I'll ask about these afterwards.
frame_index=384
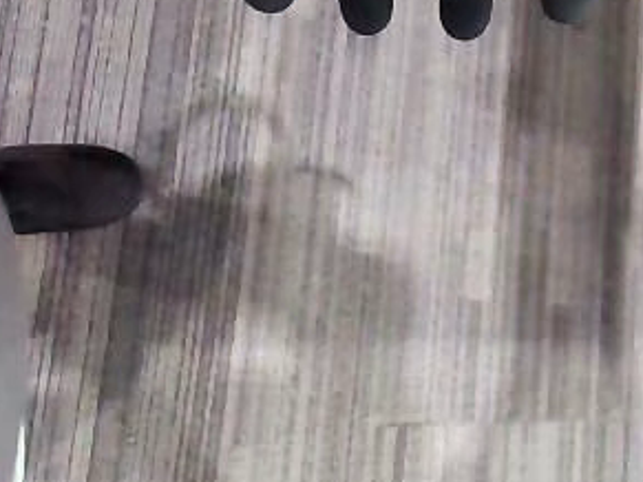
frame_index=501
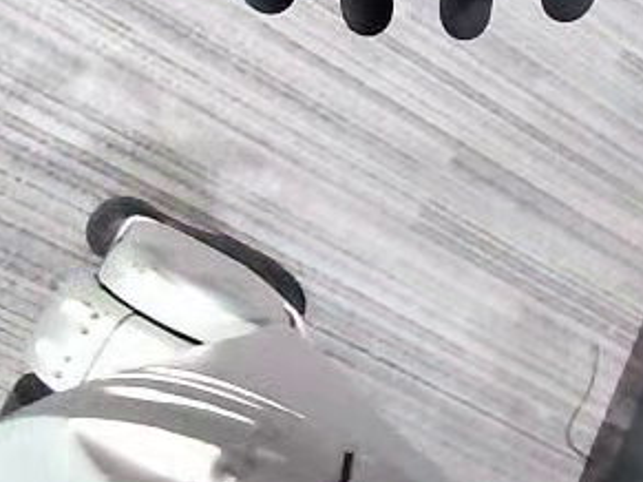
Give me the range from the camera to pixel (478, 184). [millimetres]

Around 632 millimeters.

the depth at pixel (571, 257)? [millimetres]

I'd estimate 645 millimeters.

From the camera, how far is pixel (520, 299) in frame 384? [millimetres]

Close to 682 millimeters.

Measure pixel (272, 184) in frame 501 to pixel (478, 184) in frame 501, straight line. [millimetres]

Around 192 millimeters, point to point.

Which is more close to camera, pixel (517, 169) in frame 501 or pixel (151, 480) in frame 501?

It's pixel (151, 480) in frame 501.

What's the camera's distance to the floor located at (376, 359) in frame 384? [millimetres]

I'd estimate 644 millimeters.

